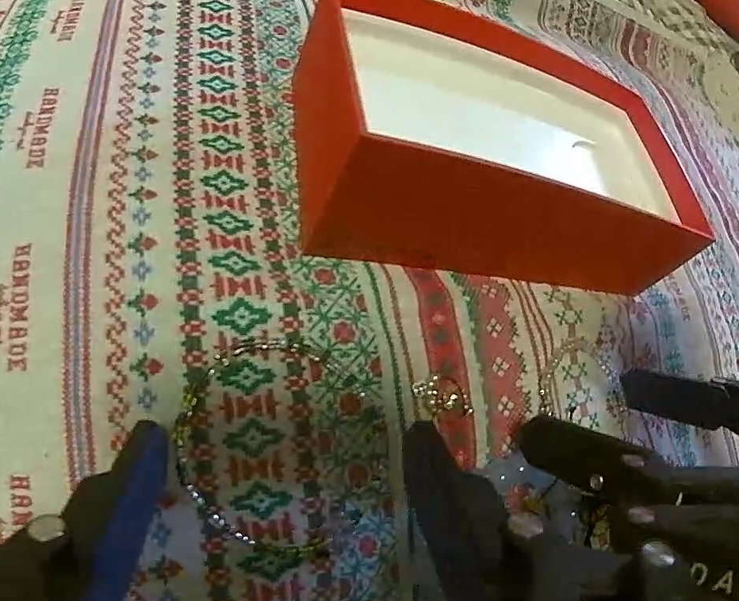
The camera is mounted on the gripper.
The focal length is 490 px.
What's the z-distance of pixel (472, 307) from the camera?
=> Approximately 177 millimetres.
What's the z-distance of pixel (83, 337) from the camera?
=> Approximately 121 millimetres.
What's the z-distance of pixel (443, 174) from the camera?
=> Approximately 131 millimetres.
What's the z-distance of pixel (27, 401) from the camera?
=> Approximately 109 millimetres.
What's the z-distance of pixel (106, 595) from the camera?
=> Approximately 61 millimetres.
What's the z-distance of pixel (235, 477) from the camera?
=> Approximately 124 millimetres.
